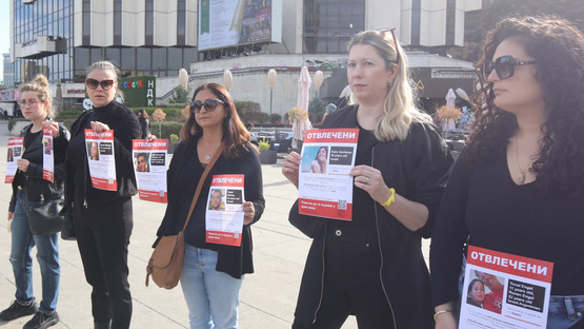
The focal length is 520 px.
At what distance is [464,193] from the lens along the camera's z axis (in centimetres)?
199

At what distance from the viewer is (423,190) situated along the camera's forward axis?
226 centimetres

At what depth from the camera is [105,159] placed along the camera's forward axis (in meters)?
3.08

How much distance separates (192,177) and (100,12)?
52.3 metres

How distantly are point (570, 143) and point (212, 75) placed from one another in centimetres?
4075

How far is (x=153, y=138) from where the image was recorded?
3.31 metres

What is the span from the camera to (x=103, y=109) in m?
3.32

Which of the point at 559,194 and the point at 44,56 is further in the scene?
the point at 44,56

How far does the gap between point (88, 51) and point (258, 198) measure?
54.0 metres

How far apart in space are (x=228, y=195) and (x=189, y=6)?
50.5 m

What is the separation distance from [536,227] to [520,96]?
16.8 inches

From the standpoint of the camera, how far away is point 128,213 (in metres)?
3.33

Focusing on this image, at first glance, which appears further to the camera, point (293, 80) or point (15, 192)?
point (293, 80)

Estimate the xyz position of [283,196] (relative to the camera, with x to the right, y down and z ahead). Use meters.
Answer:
(-0.20, 0.64, 10.72)

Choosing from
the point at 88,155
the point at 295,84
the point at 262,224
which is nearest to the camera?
the point at 88,155

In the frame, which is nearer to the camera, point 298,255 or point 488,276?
point 488,276

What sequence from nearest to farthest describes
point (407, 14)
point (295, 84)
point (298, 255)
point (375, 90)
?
1. point (375, 90)
2. point (298, 255)
3. point (295, 84)
4. point (407, 14)

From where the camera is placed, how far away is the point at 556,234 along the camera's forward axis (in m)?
1.74

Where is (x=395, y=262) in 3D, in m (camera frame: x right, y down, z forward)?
(0.41, 0.39, 2.22)

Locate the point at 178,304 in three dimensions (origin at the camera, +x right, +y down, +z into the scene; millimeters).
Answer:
(-991, 1212, 4503)

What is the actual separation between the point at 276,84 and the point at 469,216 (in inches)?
1381

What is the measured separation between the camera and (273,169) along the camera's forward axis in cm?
1579

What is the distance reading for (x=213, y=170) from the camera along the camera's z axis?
113 inches
